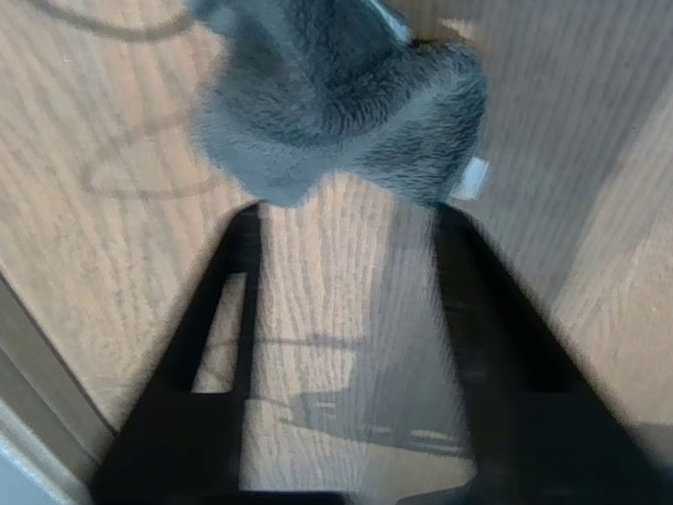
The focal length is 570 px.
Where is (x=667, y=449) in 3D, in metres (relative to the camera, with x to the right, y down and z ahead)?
(0.266, 0.159, 0.472)

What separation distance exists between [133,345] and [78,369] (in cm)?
7.2

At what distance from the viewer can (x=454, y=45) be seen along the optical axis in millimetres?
207

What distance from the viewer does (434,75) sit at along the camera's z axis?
7.56 inches

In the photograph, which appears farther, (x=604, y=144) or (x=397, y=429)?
(x=397, y=429)

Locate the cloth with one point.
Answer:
(334, 104)

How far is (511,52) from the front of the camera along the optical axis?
21.8 cm

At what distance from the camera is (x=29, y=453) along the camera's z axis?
0.41 meters

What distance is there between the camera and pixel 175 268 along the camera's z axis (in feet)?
1.10

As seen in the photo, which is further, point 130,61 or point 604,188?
point 604,188

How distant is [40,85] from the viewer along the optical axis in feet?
0.78

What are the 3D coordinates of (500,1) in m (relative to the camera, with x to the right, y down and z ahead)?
(0.058, -0.089, 0.203)

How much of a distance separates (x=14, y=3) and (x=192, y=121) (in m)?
0.08

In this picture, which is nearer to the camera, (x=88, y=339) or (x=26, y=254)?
(x=26, y=254)

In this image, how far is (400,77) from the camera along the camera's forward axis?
181mm

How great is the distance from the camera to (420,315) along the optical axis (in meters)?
0.35

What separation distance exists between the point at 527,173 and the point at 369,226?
0.08 metres

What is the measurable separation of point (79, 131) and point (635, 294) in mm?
306
